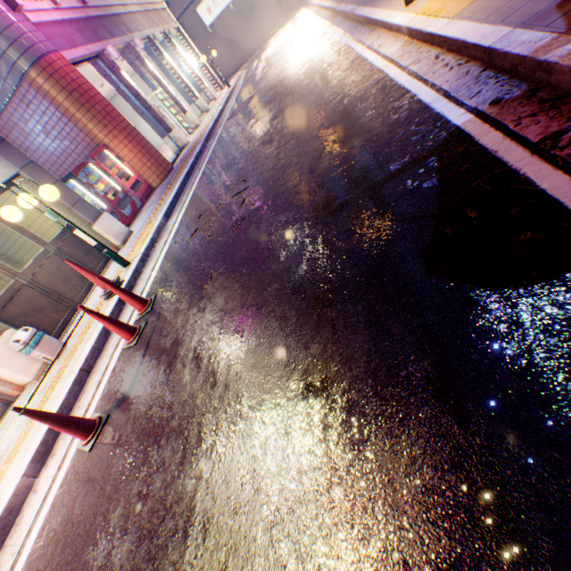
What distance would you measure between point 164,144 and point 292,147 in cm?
2371

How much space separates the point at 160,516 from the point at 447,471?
2008mm

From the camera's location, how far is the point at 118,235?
796cm

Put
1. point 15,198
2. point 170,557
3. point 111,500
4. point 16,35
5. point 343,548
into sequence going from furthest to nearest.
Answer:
point 16,35 → point 15,198 → point 111,500 → point 170,557 → point 343,548

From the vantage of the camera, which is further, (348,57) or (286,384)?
(348,57)

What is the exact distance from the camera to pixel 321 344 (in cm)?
211

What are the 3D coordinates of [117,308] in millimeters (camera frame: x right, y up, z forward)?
(-3070, -415, 5211)

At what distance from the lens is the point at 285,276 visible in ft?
9.50

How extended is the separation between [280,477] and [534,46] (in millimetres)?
3763

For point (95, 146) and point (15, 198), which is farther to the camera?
point (95, 146)

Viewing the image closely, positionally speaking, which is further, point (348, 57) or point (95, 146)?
point (95, 146)

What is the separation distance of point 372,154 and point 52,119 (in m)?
11.3

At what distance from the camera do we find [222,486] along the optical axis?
1.91 metres

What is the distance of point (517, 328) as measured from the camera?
1.44 metres

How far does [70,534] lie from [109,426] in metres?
0.94

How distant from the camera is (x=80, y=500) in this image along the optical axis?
2.75 metres

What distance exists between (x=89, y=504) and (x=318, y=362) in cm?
259

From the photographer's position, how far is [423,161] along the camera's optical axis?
2654 mm

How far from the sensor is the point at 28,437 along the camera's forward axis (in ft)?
12.9

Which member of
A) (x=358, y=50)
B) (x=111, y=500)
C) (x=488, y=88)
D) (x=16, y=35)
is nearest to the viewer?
(x=111, y=500)

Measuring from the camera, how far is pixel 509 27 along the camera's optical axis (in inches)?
107

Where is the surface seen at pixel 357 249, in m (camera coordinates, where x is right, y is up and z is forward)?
(0.63, 0.32, 2.49)

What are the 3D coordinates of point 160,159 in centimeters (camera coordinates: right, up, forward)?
(-485, 489, 1105)
